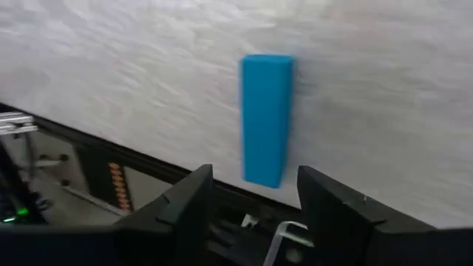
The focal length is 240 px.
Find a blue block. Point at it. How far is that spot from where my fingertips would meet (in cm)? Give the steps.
Where the fingertips would meet: pixel (259, 174), depth ≈ 10.9 cm
Blue block: pixel (267, 117), depth ≈ 12.9 cm
Ahead = object depth - fingertip depth = 12.9 - 10.9 = 2.0 cm
Right of the fingertips ≈ 0.6 cm
Down from the fingertips ≈ -2.7 cm
Straight-line distance = sqrt(ahead^2 + right^2 + down^2) = sqrt(2.0^2 + 0.6^2 + (-2.7)^2) = 3.4 cm
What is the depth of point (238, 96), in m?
0.148
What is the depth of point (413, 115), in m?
0.112
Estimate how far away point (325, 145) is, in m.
0.138
